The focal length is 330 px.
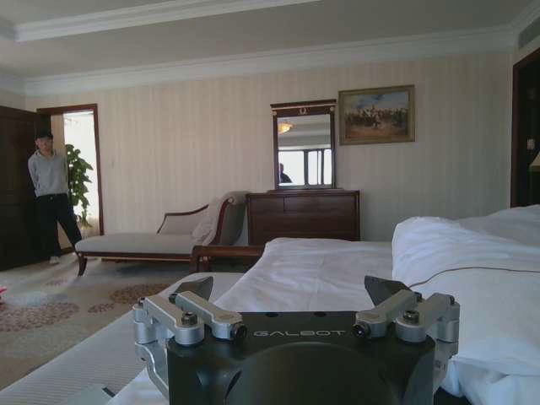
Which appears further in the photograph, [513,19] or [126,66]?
[126,66]

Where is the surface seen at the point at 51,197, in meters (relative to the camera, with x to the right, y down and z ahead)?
(-2.850, -0.114, 4.264)

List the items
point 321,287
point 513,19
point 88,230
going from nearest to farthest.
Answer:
point 321,287 → point 513,19 → point 88,230

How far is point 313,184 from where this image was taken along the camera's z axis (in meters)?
3.805

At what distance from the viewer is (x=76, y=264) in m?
4.233

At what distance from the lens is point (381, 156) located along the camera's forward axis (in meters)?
3.675

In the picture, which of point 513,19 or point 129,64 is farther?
point 129,64

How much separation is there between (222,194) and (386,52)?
2450mm

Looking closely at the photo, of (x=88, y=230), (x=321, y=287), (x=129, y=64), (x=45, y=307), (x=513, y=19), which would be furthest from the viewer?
(x=88, y=230)

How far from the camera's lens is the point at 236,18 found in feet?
9.956

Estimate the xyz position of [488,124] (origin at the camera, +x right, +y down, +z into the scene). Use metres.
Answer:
(2.271, -0.858, 3.436)

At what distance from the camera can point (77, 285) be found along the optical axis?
3.301m

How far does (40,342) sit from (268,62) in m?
3.408

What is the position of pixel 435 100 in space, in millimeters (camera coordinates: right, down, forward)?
(1759, -1132, 3528)

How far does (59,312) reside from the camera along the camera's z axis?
2.577 metres

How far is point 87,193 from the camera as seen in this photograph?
4.629 m

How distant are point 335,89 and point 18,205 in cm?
419.4

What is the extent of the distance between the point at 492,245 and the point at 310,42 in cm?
349.4

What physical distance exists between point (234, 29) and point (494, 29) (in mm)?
2649

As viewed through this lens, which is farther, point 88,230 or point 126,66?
point 88,230

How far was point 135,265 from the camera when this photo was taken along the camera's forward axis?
4.085 meters

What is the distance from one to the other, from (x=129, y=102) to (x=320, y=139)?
2.488 metres

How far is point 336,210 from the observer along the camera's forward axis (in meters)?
3.338
